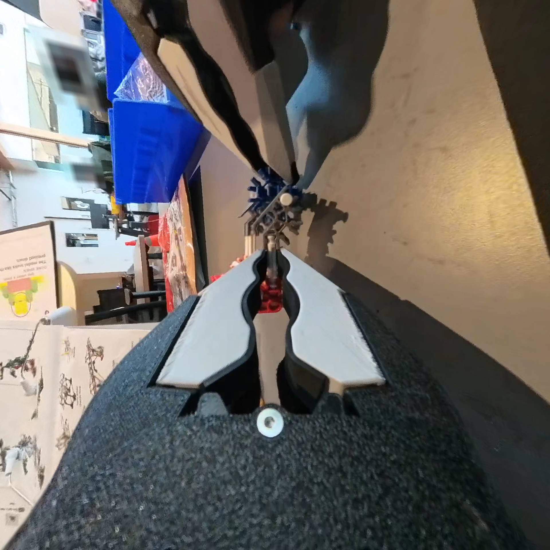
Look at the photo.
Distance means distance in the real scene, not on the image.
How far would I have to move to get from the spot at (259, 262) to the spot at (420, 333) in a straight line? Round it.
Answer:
It's about 3 inches.
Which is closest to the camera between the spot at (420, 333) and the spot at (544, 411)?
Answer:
It's the spot at (544, 411).
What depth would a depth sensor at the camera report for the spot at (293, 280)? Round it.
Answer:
The camera is 4 inches from the spot at (293, 280).
